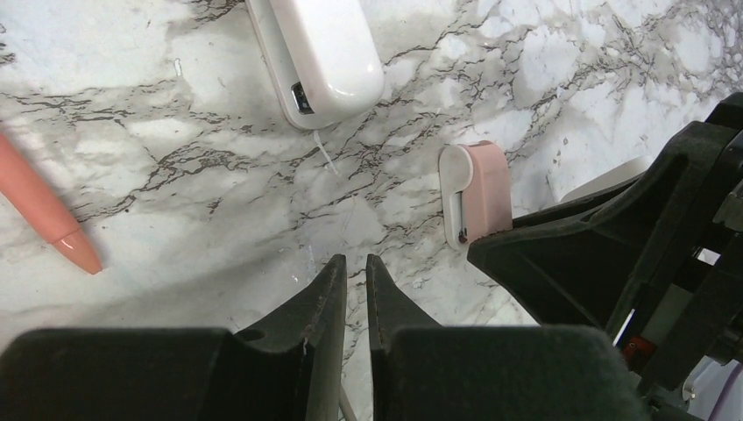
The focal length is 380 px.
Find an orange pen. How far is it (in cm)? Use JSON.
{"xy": [24, 188], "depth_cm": 12.2}
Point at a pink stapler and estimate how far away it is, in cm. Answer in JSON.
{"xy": [473, 166], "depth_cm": 20.8}
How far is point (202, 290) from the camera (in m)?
0.162
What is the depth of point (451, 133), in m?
0.226
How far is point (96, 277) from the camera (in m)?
0.142
